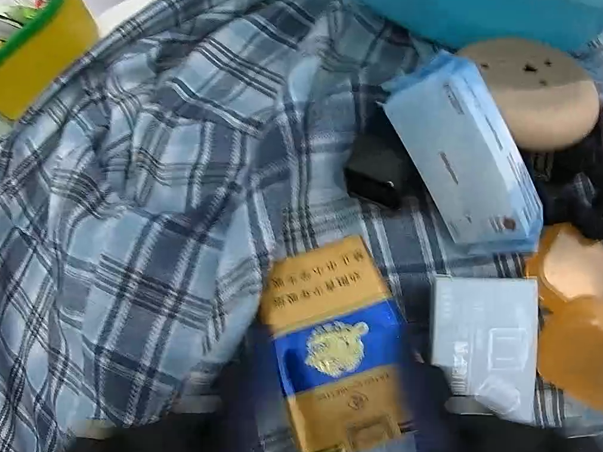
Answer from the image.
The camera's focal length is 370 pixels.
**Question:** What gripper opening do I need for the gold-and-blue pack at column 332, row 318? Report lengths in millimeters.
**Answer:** 48 millimeters.

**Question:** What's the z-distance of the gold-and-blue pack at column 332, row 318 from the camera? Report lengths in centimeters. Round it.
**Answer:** 14 centimeters.

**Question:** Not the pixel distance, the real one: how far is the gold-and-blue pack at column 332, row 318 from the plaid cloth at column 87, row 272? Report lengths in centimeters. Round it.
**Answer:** 12 centimeters.

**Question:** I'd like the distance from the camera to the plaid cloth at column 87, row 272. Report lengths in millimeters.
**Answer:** 154 millimeters.

